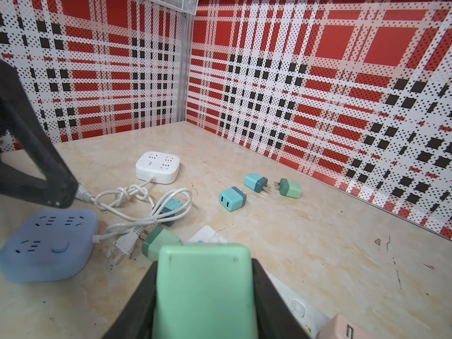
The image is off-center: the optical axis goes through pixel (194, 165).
Where would the teal plug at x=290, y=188 be in the camera's coordinate system (x right, y down, z forward)? Give x, y, z in mm.
(218, 54, 461)
Measured from the camera, what are the coordinates of the white plastic power strip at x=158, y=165 along x right, y down, z forward? Please use mm.
(-101, 1, 456)
